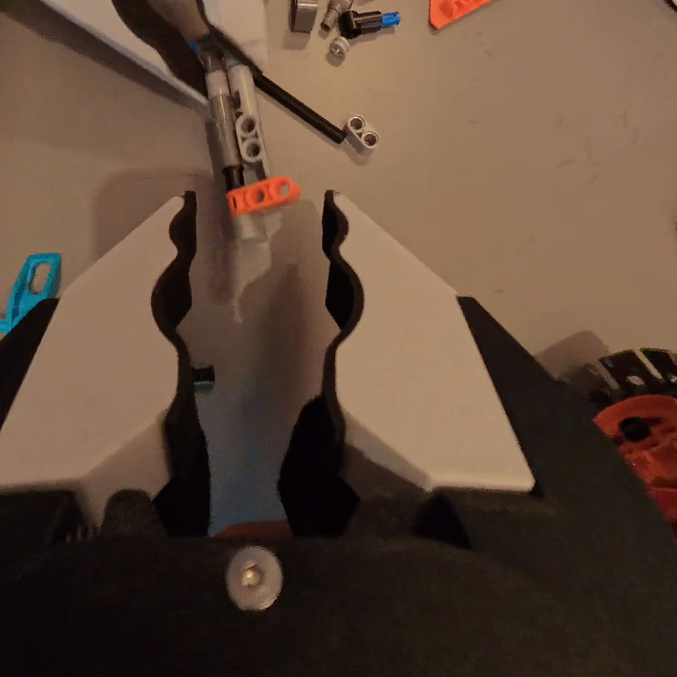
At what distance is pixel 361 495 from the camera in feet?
0.27

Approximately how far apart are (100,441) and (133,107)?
14.7cm

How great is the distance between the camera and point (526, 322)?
19.8 cm

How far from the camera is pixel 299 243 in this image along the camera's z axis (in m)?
0.18

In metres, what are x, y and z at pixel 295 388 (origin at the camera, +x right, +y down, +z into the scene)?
(-0.017, 0.015, 0.178)

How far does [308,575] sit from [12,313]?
13.6cm

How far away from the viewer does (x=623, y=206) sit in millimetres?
207

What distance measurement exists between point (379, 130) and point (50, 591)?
178mm

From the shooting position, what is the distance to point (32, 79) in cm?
15.2

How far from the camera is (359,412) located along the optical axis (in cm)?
7.6

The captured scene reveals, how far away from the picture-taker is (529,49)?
0.20 meters

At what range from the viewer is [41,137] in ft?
0.51

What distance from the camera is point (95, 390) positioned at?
72 mm

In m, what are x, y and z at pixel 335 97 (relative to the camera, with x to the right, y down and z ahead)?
(-0.001, -0.097, 0.180)

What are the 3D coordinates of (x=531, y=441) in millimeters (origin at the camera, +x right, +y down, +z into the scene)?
(26, 13, 77)
